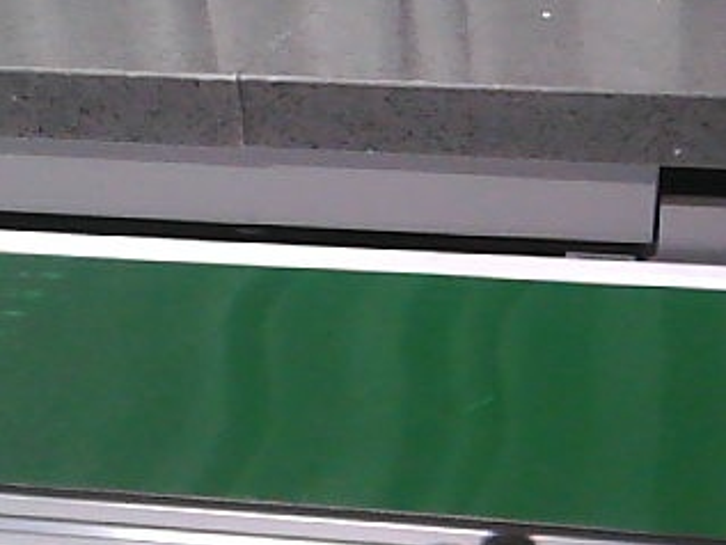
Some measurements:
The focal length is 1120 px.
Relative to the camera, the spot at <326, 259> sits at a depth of 24.3 inches.
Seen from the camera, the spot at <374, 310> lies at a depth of 16.2 inches.
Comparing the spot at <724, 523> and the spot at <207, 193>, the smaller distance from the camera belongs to the spot at <724, 523>.
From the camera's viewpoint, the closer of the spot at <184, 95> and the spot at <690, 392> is the spot at <690, 392>.
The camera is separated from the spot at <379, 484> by 12.4 inches.
